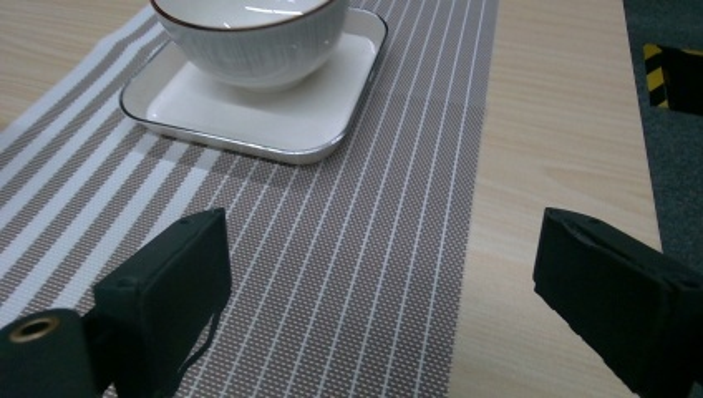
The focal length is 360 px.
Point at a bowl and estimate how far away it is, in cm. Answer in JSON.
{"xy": [257, 43], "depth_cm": 18.2}
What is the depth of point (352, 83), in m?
0.25
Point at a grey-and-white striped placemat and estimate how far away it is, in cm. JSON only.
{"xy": [347, 224], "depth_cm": 19.2}
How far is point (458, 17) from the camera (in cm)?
30.1
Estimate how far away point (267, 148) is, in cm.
20.0
